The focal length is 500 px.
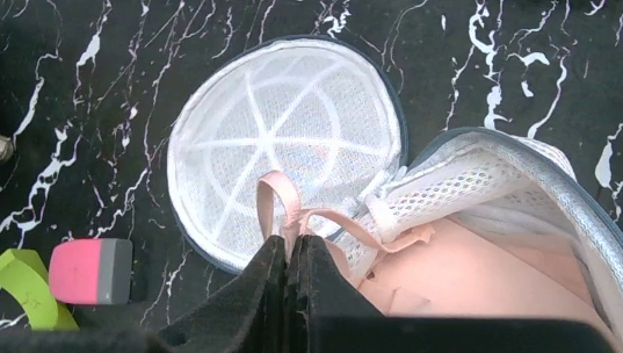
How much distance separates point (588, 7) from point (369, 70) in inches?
5.61

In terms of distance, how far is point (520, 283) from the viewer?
24.2 cm

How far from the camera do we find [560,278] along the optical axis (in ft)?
0.769

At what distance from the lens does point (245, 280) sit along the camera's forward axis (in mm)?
103

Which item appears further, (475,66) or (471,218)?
(475,66)

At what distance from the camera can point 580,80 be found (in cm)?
30.1

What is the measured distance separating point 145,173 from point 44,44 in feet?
0.487

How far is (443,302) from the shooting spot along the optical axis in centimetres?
24.5

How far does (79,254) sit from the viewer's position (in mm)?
334

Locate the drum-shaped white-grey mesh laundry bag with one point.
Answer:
(534, 182)

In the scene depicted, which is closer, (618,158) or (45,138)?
(618,158)

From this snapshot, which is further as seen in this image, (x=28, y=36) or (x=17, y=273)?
(x=28, y=36)

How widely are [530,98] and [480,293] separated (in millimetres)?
133

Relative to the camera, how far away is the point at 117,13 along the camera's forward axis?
0.395m

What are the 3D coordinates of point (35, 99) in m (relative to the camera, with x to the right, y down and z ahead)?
(-0.217, -0.060, 0.397)

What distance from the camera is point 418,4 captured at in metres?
0.337

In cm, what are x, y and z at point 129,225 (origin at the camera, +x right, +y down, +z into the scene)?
(-12.8, 3.5, 35.4)

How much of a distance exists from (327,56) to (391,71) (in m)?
0.045
